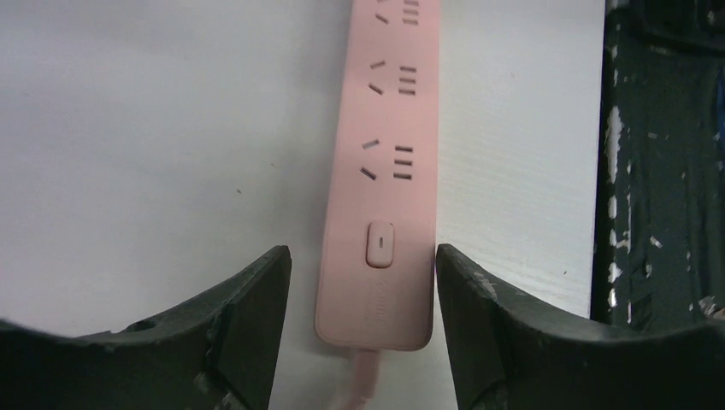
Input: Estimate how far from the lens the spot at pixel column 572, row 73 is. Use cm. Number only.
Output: 21.3
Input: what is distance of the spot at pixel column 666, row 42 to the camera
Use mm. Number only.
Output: 220
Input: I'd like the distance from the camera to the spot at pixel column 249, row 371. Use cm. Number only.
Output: 9.6
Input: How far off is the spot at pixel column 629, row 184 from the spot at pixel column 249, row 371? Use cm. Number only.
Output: 19.9
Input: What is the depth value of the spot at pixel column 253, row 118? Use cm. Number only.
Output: 19.0
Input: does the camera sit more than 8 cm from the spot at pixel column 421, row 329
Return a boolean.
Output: true
